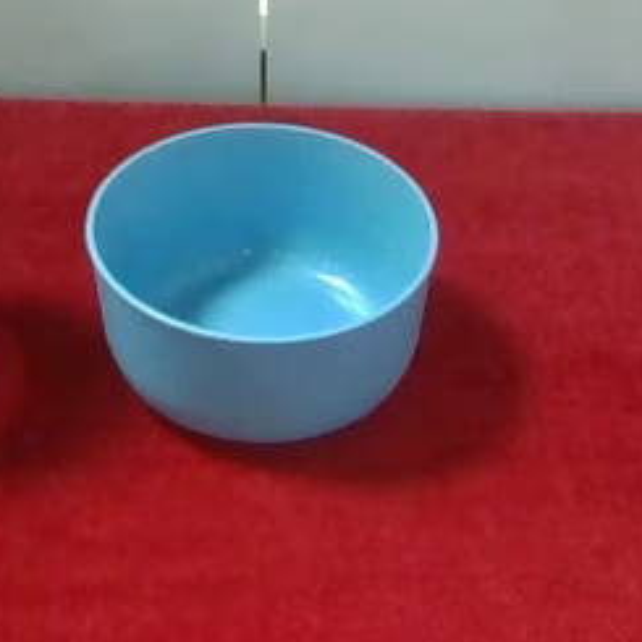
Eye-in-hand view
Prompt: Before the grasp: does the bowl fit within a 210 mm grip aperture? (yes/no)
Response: Yes

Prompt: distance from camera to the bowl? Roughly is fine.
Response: 581 mm

